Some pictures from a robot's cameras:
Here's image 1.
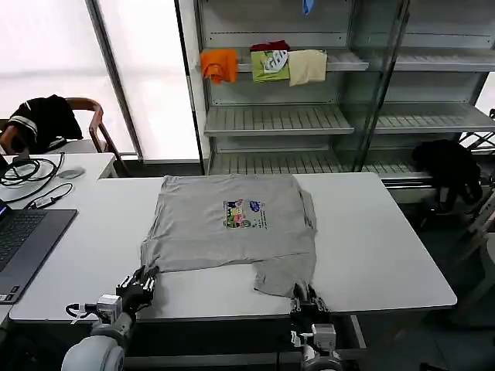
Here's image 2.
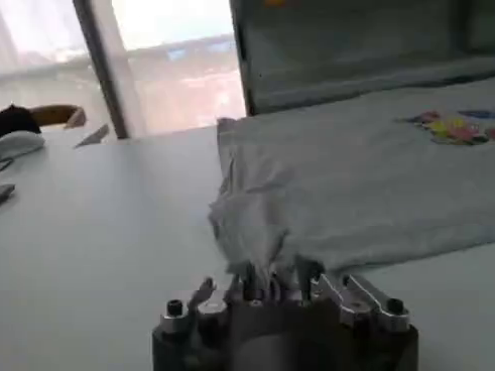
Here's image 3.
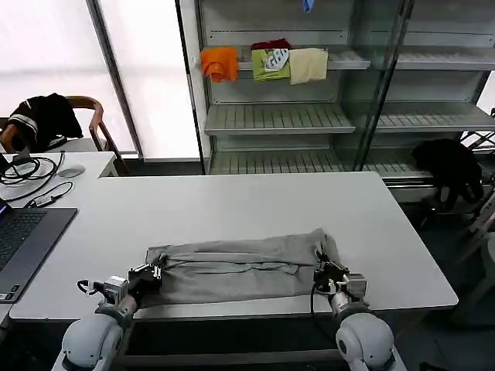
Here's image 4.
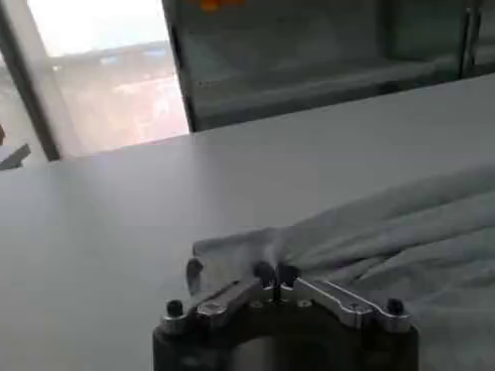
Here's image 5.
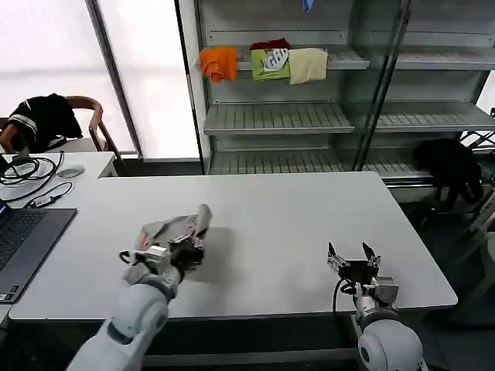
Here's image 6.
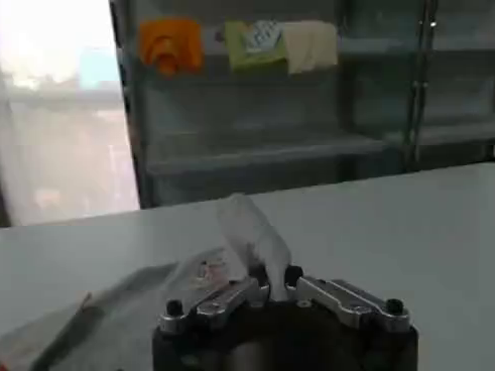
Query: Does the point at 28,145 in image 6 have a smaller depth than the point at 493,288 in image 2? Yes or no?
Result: no
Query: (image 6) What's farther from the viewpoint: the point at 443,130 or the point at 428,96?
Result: the point at 428,96
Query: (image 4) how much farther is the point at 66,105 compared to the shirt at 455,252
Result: about 54.0 inches
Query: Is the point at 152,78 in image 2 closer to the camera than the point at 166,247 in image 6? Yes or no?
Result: no
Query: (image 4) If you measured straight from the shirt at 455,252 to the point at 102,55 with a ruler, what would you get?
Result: about 65.4 inches
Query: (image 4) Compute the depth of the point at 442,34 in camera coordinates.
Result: about 48.9 inches
